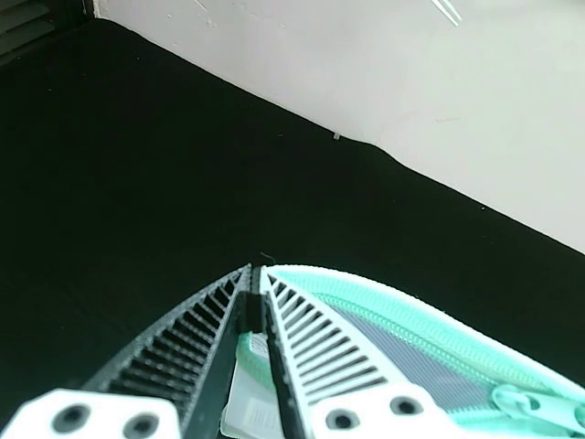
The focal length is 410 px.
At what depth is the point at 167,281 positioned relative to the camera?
0.359 m

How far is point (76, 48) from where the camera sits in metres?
0.507

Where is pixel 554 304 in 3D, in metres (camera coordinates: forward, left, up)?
(0.389, -0.253, -0.084)

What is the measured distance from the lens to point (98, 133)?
0.444 metres

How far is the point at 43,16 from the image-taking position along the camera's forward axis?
0.541 metres

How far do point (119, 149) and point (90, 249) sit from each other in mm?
120

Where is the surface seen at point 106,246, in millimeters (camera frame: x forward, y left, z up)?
(370, 157, -29)

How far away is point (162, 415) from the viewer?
7.0cm

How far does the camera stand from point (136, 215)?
39.2cm

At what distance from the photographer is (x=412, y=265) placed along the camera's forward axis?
0.402 m

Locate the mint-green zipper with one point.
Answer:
(394, 315)

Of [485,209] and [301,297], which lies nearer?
[301,297]

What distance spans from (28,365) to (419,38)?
0.419 metres

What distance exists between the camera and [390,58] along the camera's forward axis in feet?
1.334

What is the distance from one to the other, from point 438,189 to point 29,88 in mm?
469

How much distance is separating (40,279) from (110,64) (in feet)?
0.921

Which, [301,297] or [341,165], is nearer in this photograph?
[301,297]
